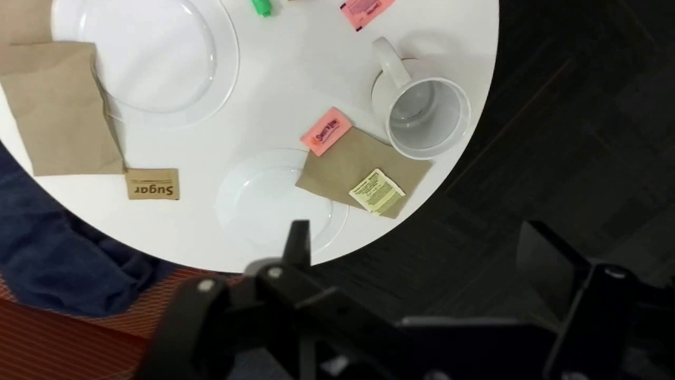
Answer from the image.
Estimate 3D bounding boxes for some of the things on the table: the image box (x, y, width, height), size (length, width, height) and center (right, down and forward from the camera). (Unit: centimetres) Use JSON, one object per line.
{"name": "white mug", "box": [372, 37, 99, 123], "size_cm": [12.7, 8.7, 11.4], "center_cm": [7.1, -10.4, 43.4]}

